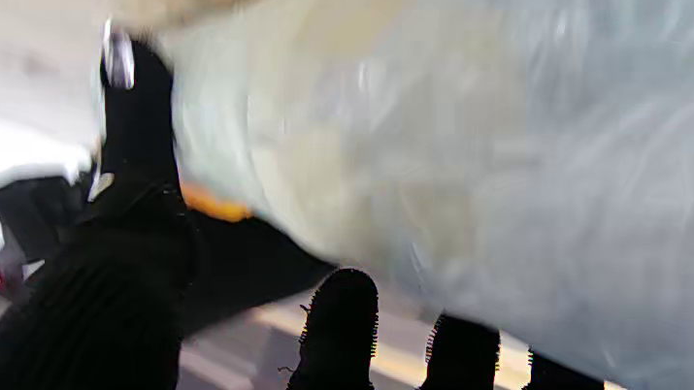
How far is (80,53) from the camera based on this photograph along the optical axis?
1.238ft

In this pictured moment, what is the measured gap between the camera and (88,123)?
25.11 inches

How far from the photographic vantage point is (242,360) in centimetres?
77.3

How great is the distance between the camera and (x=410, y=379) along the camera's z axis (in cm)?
56.7

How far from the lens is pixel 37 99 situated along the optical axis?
585 mm

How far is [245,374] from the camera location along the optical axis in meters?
0.76
